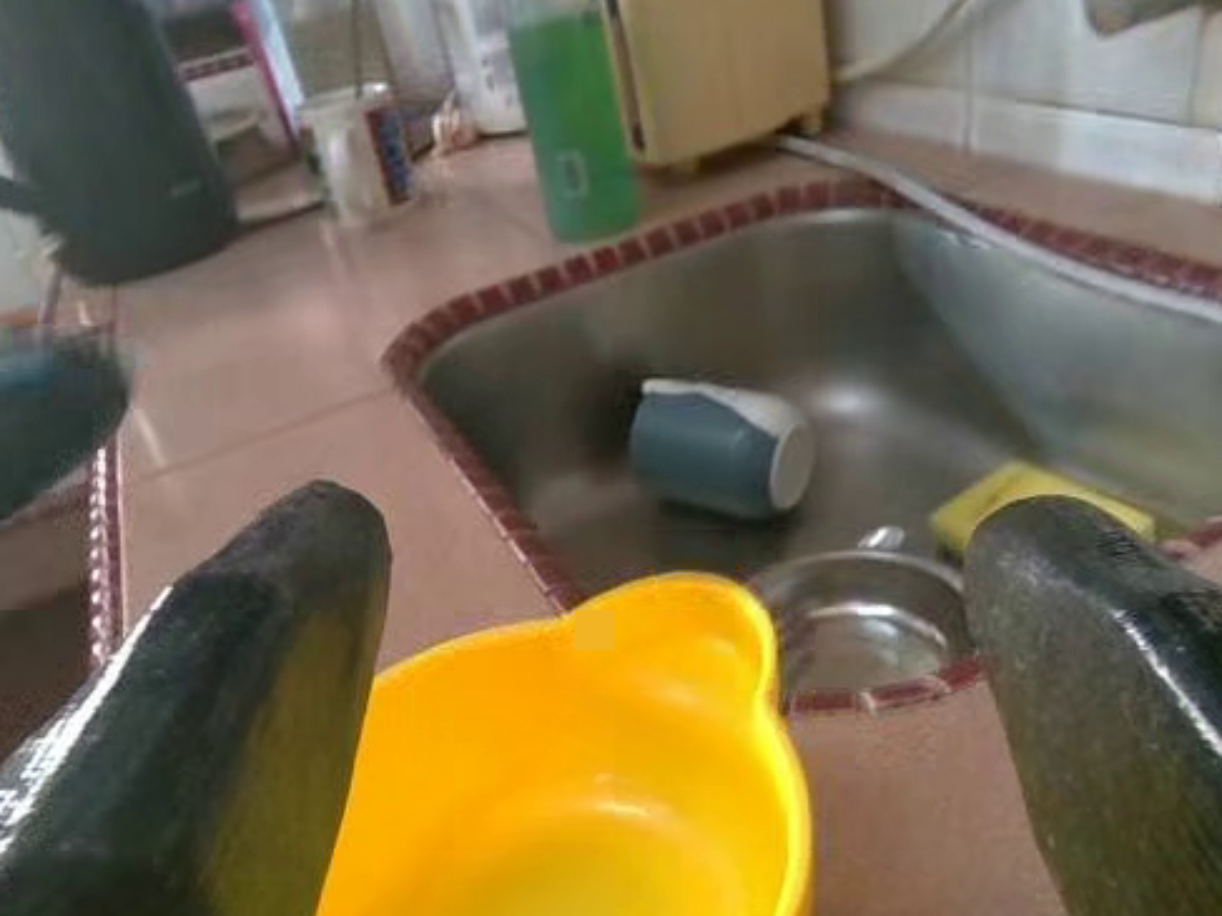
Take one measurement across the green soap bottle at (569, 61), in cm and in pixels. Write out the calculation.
Real span ≈ 5.8 cm
Edge pixels: (515, 73), (608, 54)
Span in pixels = √((608 - 515)² + (73 - 54)²) = 95 px
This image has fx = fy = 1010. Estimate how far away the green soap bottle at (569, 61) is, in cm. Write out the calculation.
Distance = focal length · real span / span in pixels = 1010 · 5.8 / 95 = 61.7 cm
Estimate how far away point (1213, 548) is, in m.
0.306
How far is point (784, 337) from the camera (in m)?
0.685
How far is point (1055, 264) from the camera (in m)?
0.511
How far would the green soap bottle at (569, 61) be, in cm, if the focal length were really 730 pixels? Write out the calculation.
Distance = focal length · real span / span in pixels = 730 · 5.8 / 95 = 44.6 cm
